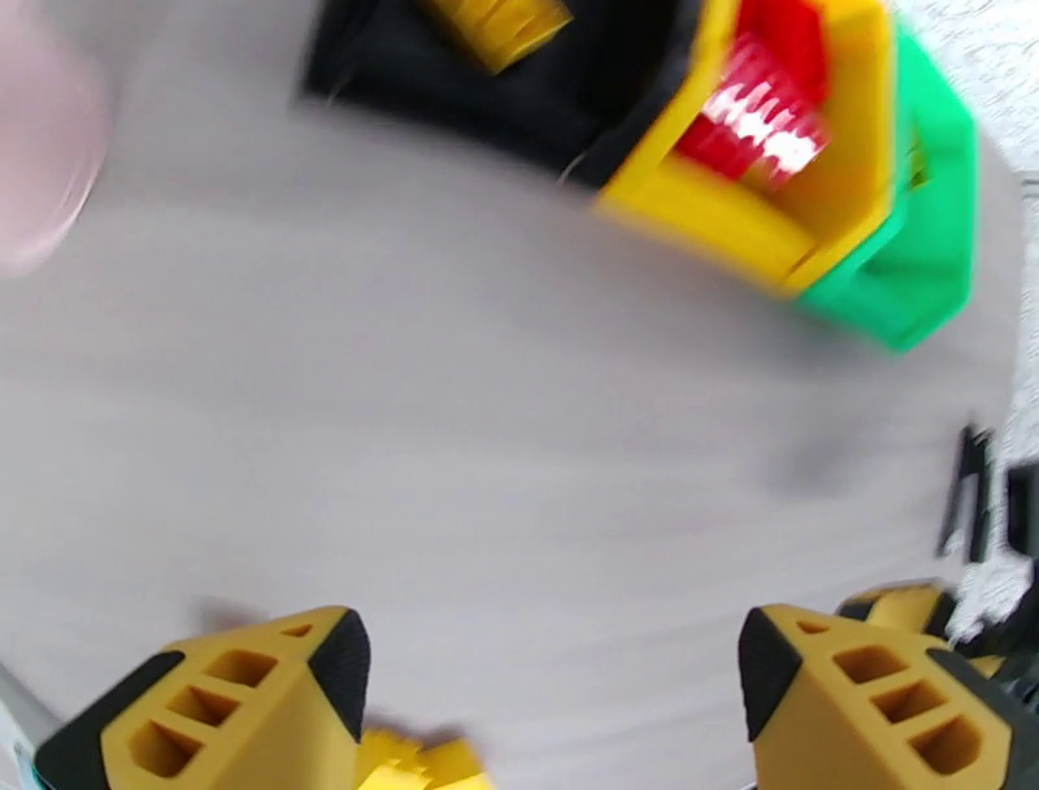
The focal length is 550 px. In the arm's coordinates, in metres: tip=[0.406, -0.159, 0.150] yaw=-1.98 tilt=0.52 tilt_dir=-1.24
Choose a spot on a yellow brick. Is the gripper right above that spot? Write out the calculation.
Yellow brick: pixel (500, 24)
Going straight down, the gripper lands at: (406, 459)
Gap right in the picture ≈ 0.029 m
Gap up in the picture ≈ 0.175 m
Picture right, in the arm's axes = (cos(yaw), sin(yaw)) = (cos(-1.98), sin(-1.98)) = (-0.398, -0.917)
Picture up, in the arm's axes = (-sin(yaw), cos(yaw)) = (0.917, -0.398)
Move = gap right × picture right + gap up × picture up = 0.029 × (-0.398, -0.917) + 0.175 × (0.917, -0.398) = (0.149, -0.096) m
New position = tip + move = (0.406, -0.159) + (0.149, -0.096) = (0.555, -0.255) m
Distance to move = √(0.149² + (-0.096)²) = 0.177 m
Lined up (within 0.02 m)? 0.177 ≥ 0.02, so no
